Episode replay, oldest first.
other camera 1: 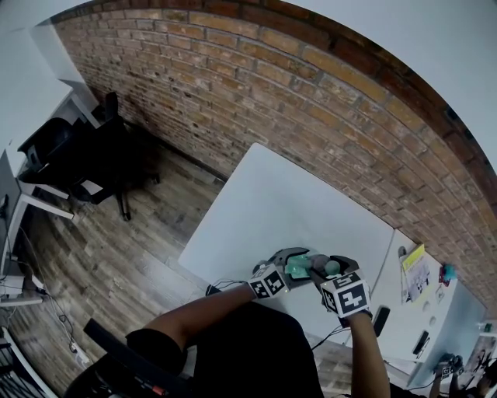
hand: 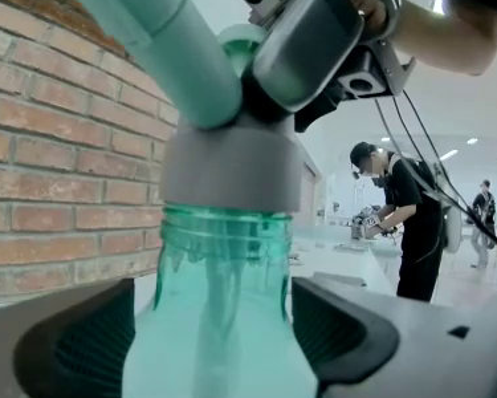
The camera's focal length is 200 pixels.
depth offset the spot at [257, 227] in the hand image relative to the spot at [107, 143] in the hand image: -0.29 metres
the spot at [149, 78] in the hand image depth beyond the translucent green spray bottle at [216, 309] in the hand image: 0.36 metres
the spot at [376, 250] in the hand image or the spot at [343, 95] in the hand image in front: the spot at [343, 95] in the hand image
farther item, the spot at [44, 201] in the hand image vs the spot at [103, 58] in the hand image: the spot at [103, 58] in the hand image
